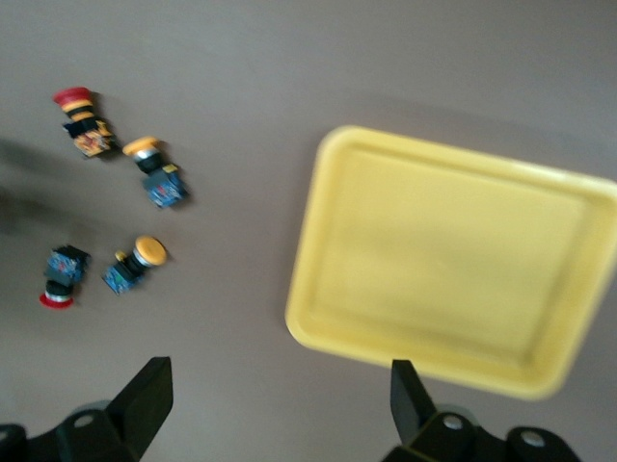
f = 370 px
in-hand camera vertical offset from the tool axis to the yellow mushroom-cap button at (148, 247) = Up: 0.7 centimetres.
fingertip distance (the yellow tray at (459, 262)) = 33.4 centimetres.
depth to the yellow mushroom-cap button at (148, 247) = 45.3 centimetres.
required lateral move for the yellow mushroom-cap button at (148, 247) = Left.
